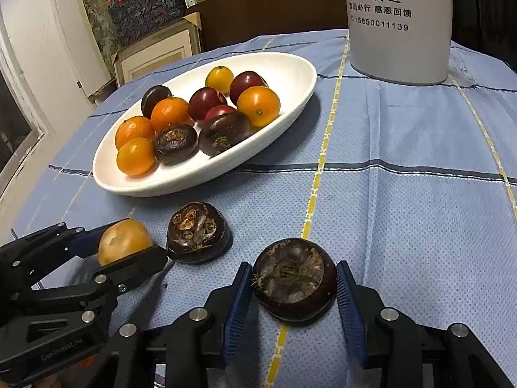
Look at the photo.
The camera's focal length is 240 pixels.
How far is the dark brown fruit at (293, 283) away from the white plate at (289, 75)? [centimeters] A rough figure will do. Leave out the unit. 23
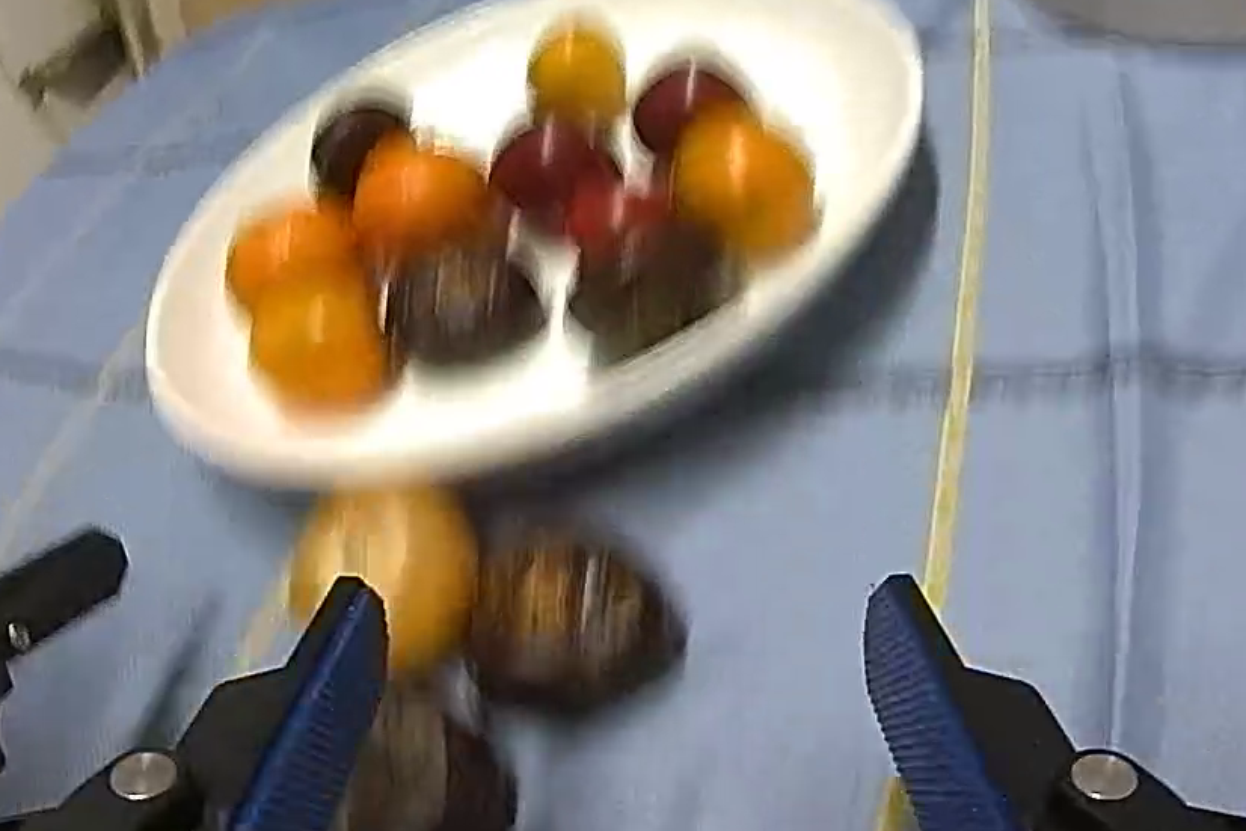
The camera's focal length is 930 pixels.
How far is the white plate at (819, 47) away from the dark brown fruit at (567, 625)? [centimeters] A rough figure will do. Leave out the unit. 21
